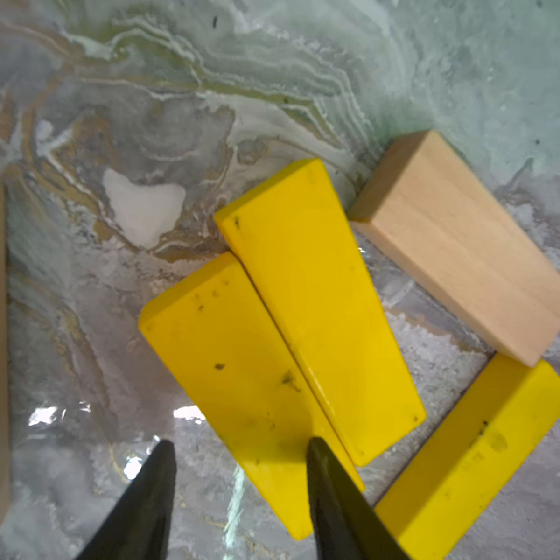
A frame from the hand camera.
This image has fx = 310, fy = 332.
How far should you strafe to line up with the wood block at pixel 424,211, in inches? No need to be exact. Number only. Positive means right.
2
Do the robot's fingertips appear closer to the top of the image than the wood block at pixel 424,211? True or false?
False
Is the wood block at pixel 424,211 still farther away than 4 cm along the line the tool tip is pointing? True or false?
False
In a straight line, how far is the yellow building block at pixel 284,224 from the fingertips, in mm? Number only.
65
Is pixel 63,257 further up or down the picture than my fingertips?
Up
